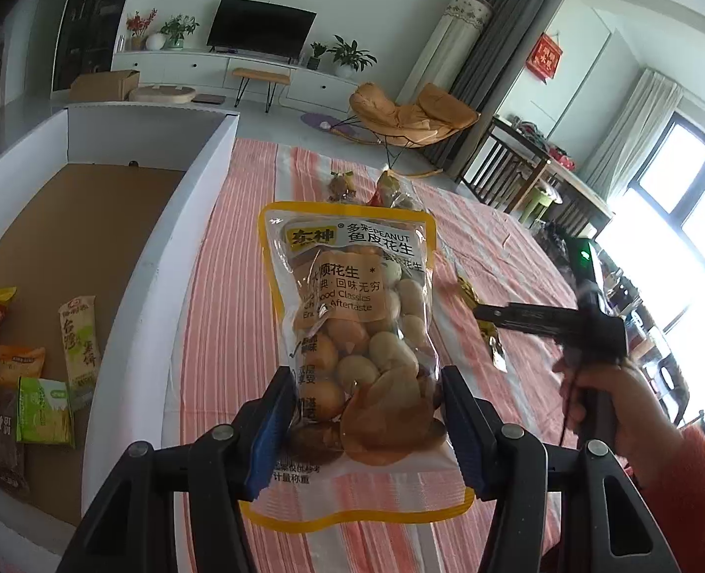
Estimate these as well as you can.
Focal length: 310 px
[request] Camera-to-point at (277, 225) range?
[reply] 0.5 ft
[request] Length of the straight line joining the point at (276, 60) and the point at (559, 106)?
[reply] 8.5 ft
[request] distance from the point at (417, 246) to the point at (619, 380)?
[reply] 0.7 ft
[request] Range to the point at (302, 115)?
[reply] 7.4 ft
[request] the depth at the point at (390, 43)?
[reply] 7.1 ft
[request] I want the one farther from the camera, the point at (619, 380) or the point at (417, 246).
[reply] The point at (619, 380)
[request] Depth to the point at (559, 106), please.
[reply] 6.4 ft
[request] How much distance separates the camera from the point at (276, 60)?
[reply] 6.9 ft
